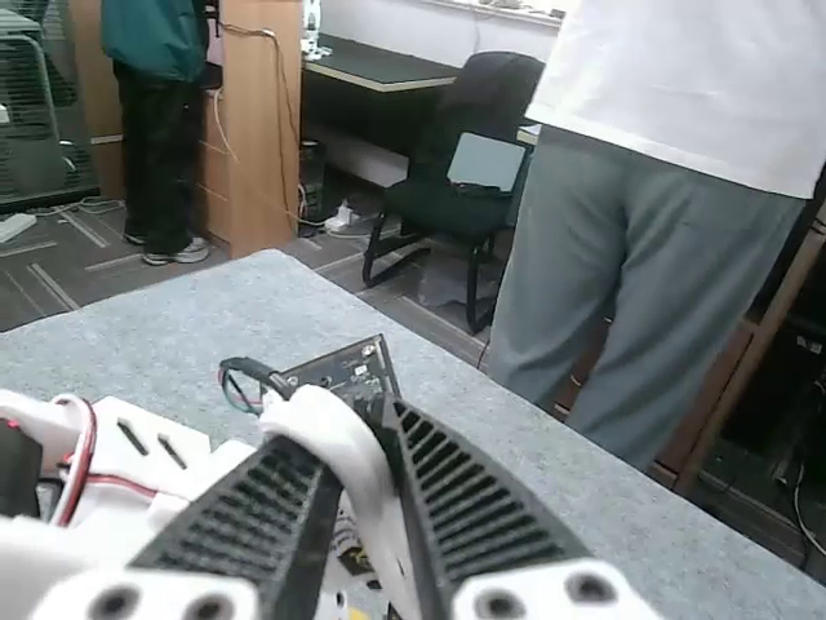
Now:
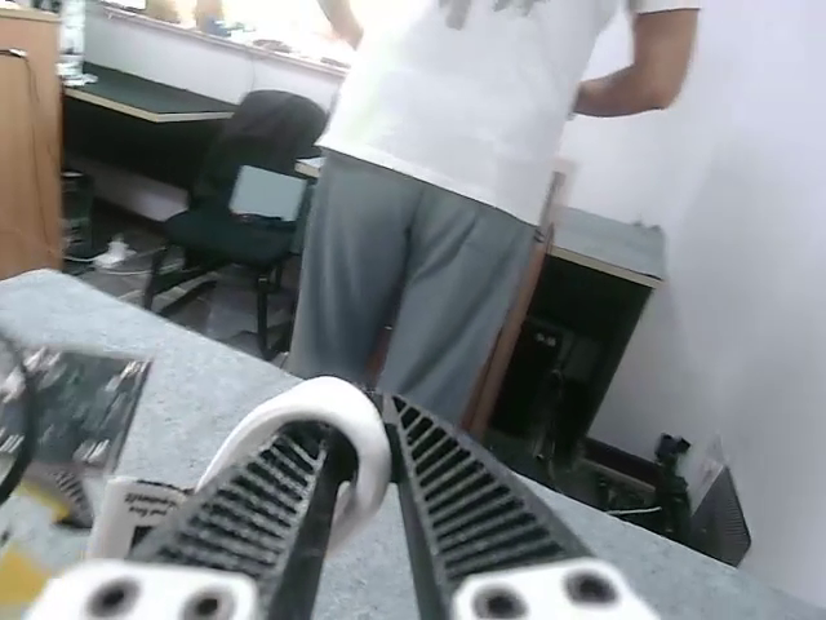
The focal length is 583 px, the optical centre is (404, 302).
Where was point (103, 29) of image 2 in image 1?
[341, 0]
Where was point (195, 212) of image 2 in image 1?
[414, 180]
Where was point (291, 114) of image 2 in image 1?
[513, 76]
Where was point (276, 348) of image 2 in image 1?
[484, 320]
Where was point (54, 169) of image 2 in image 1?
[295, 140]
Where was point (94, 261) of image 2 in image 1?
[324, 224]
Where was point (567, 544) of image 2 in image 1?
on the gripper
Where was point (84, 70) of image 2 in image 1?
[321, 43]
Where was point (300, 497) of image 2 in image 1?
on the gripper
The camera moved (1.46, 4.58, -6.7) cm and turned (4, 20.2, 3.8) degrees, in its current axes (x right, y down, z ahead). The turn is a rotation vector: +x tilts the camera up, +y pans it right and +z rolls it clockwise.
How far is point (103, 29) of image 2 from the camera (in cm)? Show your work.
Same point in image 1: (341, 0)
Lens distortion: small
Corrected for the turn = (341, 0) rotated by (-4, -20.2, -3.8) degrees = (100, 32)
Shift in x = 100 − 103 = -3 px, too small to triangulate
Depth ≈ 228.1 cm
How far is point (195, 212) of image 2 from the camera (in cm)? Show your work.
Same point in image 1: (414, 180)
Lens distortion: small
Corrected for the turn = (414, 180) rotated by (-4, -20.2, -3.8) degrees = (195, 223)
Shift in y = 223 − 212 = 11 px
Pixels from centre = 223 − 302 = -79 px
Depth = (focal length × move down − pixels from centre × move ahead) / shift = (583 × 4.58 − (-79) × (-6.7)) / 11 = (2670.14 − 529.3) / 11 = 2140.84 / 11 = 194.6 cm
